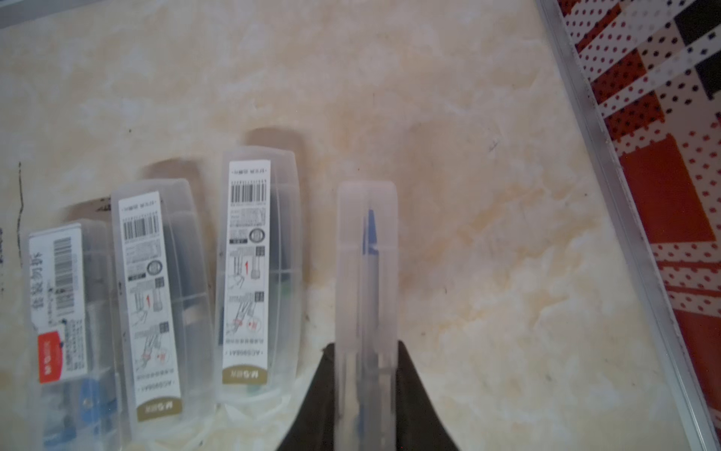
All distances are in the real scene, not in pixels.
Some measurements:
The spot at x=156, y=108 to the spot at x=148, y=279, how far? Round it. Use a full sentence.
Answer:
The vector from the spot at x=156, y=108 to the spot at x=148, y=279 has a length of 4 inches.
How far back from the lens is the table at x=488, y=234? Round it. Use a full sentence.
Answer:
In this image, the depth of the table at x=488, y=234 is roughly 6 inches.
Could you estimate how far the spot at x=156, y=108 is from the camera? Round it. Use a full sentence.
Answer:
The spot at x=156, y=108 sits 7 inches from the camera.
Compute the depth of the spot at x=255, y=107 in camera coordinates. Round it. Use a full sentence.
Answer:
Along the camera's viewing axis, the spot at x=255, y=107 is 7 inches out.
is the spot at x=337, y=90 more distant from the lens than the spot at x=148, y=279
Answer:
yep
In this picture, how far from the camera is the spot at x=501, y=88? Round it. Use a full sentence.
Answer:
Along the camera's viewing axis, the spot at x=501, y=88 is 7 inches out.
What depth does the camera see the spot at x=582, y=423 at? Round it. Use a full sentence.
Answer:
The range from the camera to the spot at x=582, y=423 is 5 inches.
